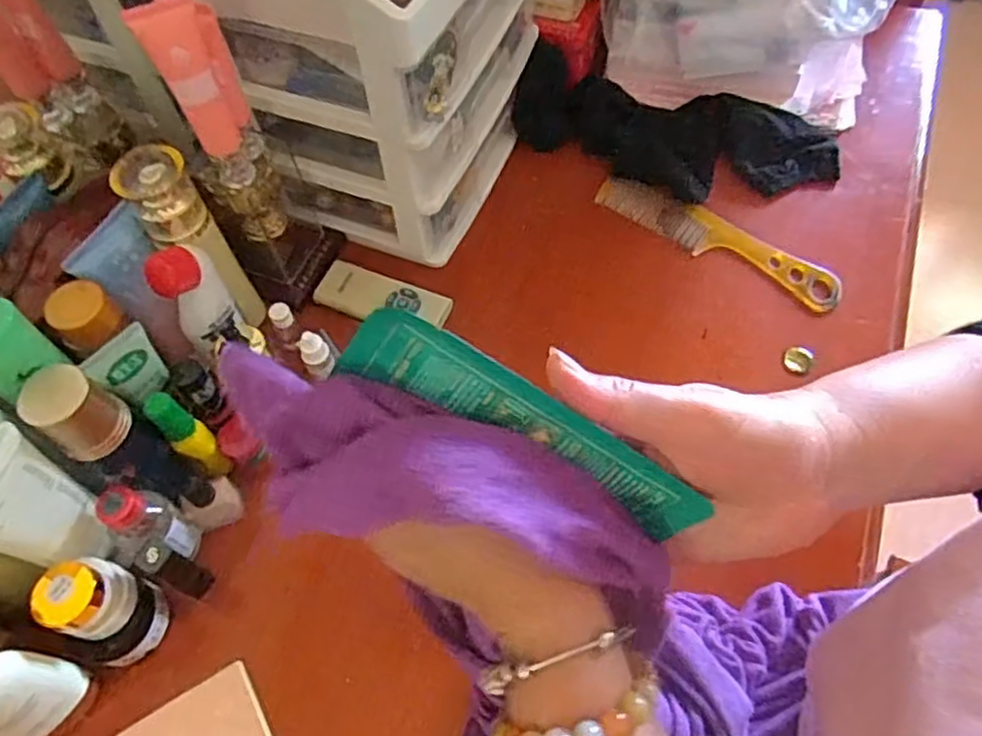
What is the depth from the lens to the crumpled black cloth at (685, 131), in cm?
62.8
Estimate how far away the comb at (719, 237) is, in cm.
59.4
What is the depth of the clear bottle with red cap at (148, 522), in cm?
44.0
